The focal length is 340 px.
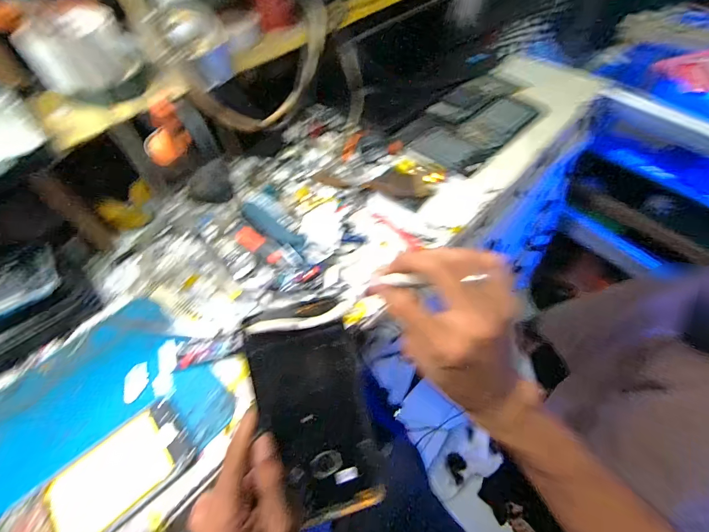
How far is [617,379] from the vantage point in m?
0.817

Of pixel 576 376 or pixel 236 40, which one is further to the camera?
pixel 576 376

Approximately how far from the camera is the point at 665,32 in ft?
2.622

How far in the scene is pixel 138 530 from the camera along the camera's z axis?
275 mm

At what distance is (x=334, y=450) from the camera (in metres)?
0.246

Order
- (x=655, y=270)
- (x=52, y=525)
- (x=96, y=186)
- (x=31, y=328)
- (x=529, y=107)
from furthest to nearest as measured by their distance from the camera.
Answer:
(x=655, y=270) → (x=529, y=107) → (x=96, y=186) → (x=31, y=328) → (x=52, y=525)

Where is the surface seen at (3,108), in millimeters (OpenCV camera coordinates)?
(-345, -155, 330)

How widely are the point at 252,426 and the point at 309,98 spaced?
56.3 centimetres

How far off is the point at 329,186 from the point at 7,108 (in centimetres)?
34.6

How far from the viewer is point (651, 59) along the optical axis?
0.784 m

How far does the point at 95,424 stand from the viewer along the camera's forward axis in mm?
321

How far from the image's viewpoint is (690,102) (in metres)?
0.778

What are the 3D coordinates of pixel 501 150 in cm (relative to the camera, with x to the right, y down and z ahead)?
(23.9, -18.8, 54.5)

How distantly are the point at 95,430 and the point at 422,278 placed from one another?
1.111 feet

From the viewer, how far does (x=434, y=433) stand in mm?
1052

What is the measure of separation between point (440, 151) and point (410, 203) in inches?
4.89

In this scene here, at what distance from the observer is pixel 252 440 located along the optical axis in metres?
0.220

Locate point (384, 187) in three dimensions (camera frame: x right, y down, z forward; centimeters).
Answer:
(4.4, -11.4, 48.7)

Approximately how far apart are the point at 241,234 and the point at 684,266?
107.7 centimetres

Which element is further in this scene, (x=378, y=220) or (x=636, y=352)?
(x=636, y=352)

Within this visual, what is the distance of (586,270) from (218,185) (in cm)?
116.8

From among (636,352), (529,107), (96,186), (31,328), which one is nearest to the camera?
(31,328)

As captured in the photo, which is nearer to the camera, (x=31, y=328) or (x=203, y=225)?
(x=31, y=328)
